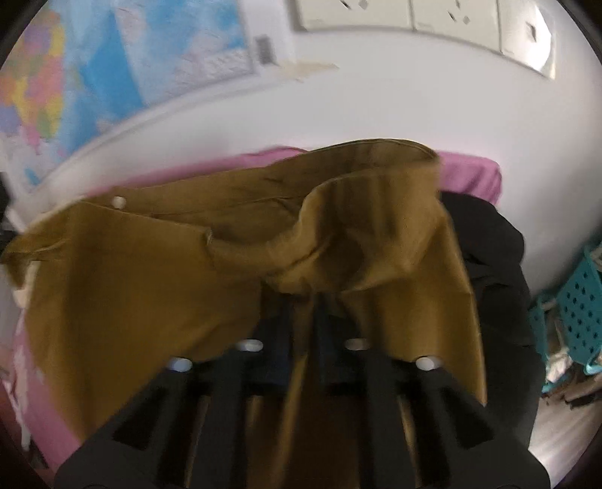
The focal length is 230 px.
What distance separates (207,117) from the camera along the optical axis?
23.3 centimetres

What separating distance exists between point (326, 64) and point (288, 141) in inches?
3.94

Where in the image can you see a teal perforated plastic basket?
(579, 301)

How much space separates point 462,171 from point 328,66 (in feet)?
0.617

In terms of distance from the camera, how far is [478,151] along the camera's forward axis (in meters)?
0.202

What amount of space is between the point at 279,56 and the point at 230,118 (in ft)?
0.304

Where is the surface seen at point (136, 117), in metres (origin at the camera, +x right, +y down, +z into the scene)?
(-0.227, -0.175, 0.229)

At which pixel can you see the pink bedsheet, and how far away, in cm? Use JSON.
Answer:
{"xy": [470, 173], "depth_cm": 21.3}

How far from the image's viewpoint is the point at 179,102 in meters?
0.215

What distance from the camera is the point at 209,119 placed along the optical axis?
0.771 feet

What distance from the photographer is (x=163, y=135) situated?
9.97 inches

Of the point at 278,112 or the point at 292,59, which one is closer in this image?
the point at 292,59

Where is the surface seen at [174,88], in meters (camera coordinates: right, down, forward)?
(-0.148, -0.183, 0.200)

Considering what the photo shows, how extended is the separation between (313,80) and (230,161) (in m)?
0.136

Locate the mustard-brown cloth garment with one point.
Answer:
(158, 263)

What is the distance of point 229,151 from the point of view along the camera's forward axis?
0.877 ft

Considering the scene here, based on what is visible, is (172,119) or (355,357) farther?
(172,119)

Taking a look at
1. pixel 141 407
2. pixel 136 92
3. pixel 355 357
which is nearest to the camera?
pixel 141 407

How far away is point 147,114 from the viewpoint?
22.6 cm

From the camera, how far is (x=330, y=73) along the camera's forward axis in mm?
181
